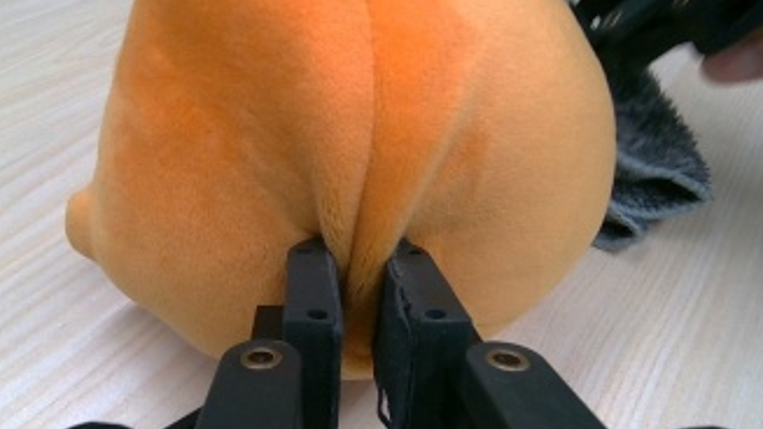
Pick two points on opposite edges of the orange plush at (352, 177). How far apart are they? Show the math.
Real size ≈ 12.5 cm
Endpoints: (94, 177), (610, 177)
Apparent size = 610 − 94 = 516 px
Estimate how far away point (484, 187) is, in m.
0.11
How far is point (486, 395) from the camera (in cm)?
6.4
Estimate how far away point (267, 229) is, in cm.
9.9
